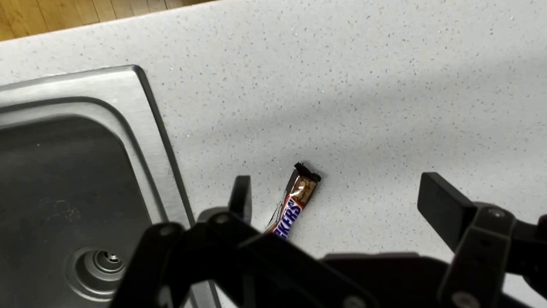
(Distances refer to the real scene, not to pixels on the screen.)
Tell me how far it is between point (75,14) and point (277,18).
It's about 109.1 centimeters.
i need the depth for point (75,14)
Close to 107.5 centimeters.
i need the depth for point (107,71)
It's roughly 30.8 centimeters from the lens.
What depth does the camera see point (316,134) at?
Looks like 34.6 centimeters.
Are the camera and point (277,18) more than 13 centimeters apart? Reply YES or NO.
YES.
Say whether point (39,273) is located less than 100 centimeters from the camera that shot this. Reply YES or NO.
YES.
